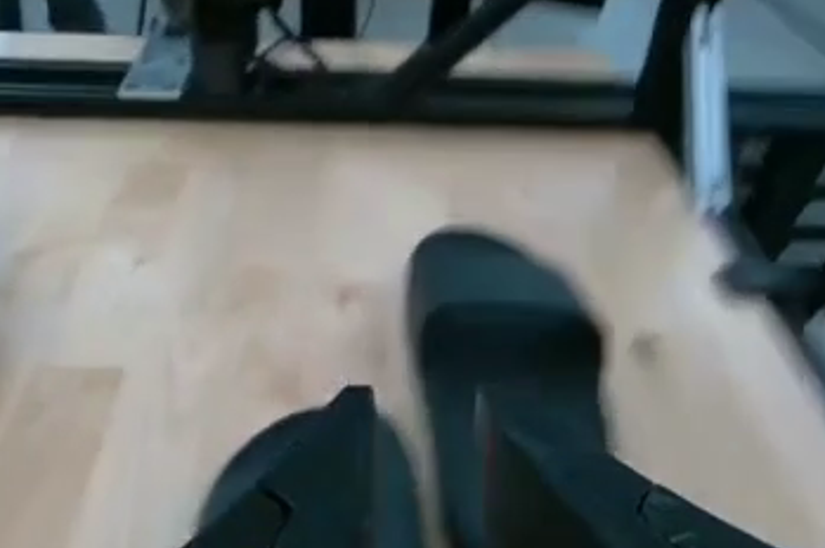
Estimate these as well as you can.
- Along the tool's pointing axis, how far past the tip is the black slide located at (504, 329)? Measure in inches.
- about 9.8in
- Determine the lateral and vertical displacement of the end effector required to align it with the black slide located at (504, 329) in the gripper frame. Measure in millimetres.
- 62mm right; 96mm down
